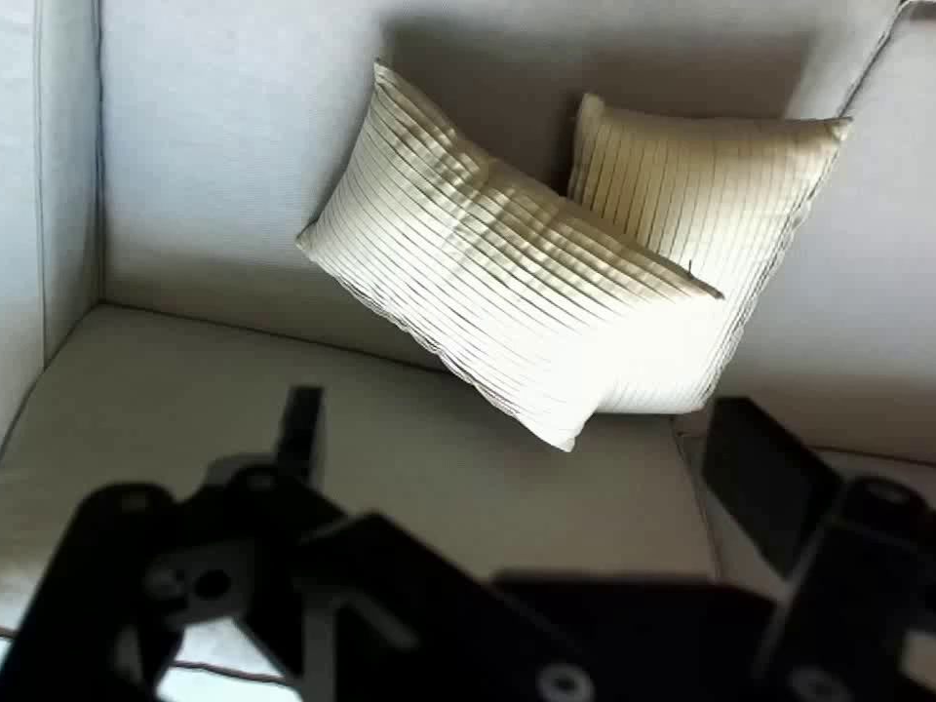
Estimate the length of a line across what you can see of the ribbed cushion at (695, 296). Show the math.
Physical size ~ 36.4 cm
Edge pixels: (684, 412), (712, 119)
Size in the image = sqrt((712 - 684)**2 + (412 - 119)**2) = 294 px
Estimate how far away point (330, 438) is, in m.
0.91
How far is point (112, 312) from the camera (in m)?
1.01
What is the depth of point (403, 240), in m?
0.78
